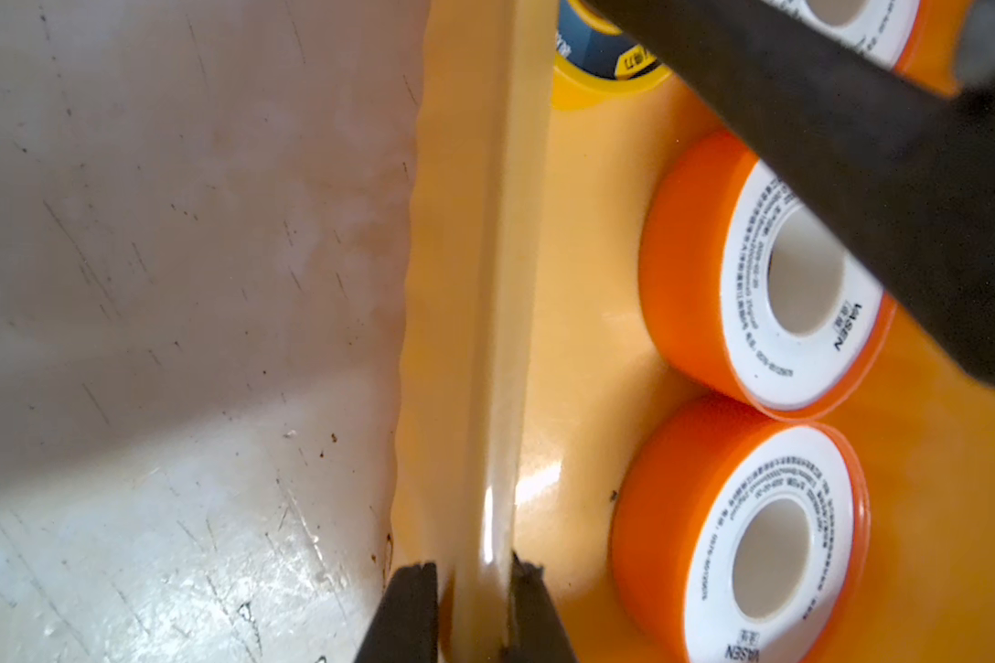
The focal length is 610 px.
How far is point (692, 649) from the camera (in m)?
0.15
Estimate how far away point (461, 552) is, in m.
0.08
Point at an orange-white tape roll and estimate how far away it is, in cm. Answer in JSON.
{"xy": [742, 500], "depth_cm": 15.1}
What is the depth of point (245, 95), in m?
0.12
